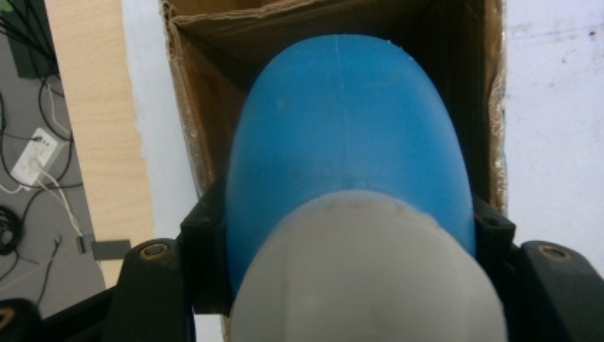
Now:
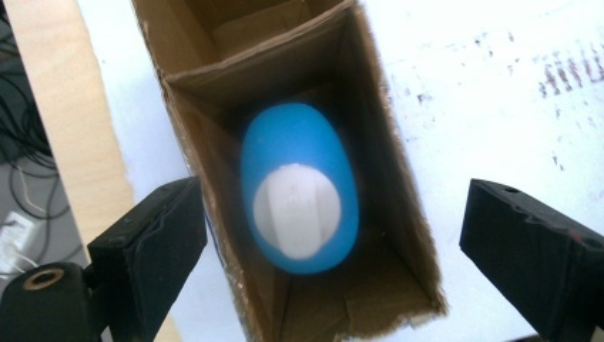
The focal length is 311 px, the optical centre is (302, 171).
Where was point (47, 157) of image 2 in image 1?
hidden
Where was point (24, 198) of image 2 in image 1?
[51, 117]
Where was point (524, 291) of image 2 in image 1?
on the gripper
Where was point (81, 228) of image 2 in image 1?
[83, 170]
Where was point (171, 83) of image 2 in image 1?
[182, 27]
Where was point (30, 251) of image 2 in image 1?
[52, 169]
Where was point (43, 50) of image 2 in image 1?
out of view
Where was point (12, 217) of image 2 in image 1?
[38, 133]
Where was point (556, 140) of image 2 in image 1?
out of view
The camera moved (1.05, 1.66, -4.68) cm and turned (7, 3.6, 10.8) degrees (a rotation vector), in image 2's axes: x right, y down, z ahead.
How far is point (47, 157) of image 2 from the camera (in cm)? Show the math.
Match in image 1: hidden, so can't triangulate
Estimated depth: about 100.9 cm
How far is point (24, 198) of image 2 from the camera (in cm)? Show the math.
Match in image 1: (51, 117)
Lens distortion: small
Without the rotation = (51, 117) rotated by (-7, -3.6, -10.8) degrees = (16, 205)
Parallax in x = 16 - 24 = -8 px, too small to triangulate
Estimated depth: about 102.3 cm
